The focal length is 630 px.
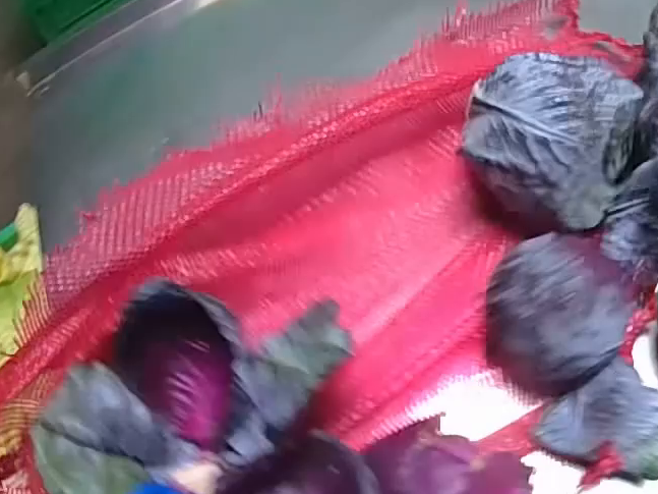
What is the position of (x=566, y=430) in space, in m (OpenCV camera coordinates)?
(0.183, 0.145, 0.450)

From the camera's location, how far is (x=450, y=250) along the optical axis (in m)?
0.558

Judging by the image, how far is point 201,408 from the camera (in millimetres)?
539

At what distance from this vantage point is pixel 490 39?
66.7 cm

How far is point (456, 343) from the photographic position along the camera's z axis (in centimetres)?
50.9

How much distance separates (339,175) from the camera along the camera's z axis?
610 mm

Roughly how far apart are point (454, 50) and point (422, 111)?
10.0 cm

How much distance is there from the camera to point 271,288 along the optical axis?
58.2 cm

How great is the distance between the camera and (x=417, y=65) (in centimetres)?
64.9

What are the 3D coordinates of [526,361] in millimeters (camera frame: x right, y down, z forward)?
(143, 83, 432)

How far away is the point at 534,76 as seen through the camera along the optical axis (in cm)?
46.0

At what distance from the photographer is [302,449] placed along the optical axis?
18.18 inches

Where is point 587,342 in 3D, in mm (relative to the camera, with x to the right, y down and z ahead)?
(180, 67, 408)
